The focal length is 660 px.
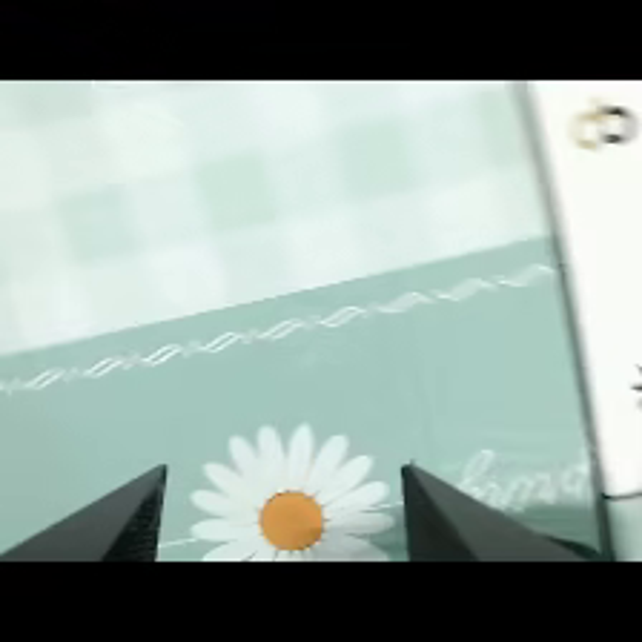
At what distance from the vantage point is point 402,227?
38.3 centimetres

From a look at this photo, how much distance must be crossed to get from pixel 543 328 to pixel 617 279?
0.051 m

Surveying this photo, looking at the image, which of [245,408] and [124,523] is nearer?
[124,523]

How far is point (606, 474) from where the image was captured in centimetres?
40.7

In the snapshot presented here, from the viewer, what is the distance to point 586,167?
0.379 m

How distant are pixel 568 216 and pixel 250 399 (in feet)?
0.707

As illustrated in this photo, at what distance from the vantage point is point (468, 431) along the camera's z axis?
0.405 m

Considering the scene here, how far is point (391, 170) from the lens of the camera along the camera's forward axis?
377 mm

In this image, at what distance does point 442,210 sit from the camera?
15.02 inches

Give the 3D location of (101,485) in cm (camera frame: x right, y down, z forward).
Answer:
(-10.9, 8.0, 40.6)

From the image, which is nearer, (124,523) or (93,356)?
(124,523)

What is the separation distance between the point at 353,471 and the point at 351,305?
0.340 ft

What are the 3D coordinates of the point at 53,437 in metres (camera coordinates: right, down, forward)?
(-0.137, 0.049, 0.399)

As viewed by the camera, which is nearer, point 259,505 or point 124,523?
point 124,523

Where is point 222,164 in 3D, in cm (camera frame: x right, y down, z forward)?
(-3.2, -11.0, 37.5)

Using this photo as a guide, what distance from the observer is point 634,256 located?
38.8 centimetres

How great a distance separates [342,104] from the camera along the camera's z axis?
37.0cm

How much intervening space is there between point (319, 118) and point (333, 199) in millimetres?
45

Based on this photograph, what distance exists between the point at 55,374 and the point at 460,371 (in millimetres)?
243

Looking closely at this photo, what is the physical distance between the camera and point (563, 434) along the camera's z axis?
0.407 m

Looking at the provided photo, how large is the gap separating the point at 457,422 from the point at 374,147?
0.172 meters
